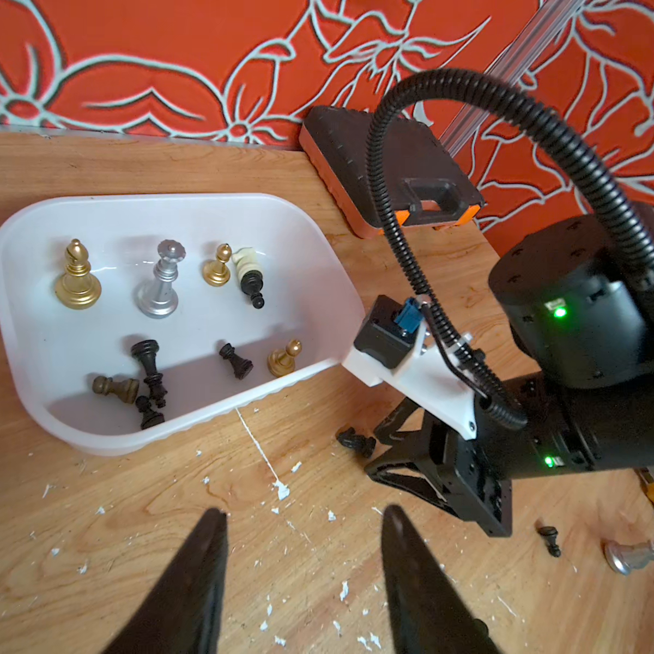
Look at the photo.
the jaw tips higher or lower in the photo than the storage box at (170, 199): lower
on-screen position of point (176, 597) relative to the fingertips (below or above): below
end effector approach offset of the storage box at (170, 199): 22.8 cm
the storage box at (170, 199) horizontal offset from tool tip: left 10.2 cm
